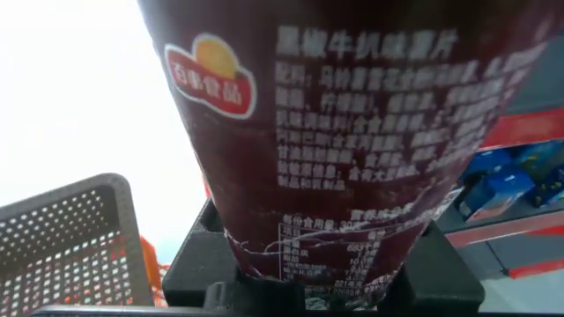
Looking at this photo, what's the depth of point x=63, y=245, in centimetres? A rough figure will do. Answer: About 38 cm from the camera.
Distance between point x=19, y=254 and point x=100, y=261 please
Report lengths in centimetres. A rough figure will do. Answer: That's roughly 9 cm.
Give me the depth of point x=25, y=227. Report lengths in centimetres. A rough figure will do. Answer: It's roughly 35 cm from the lens.
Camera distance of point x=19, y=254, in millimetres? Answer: The camera is 358 mm from point x=19, y=254.
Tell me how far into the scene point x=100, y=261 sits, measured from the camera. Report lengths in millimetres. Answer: 372 mm, roughly.
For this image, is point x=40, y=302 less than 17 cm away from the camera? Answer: no
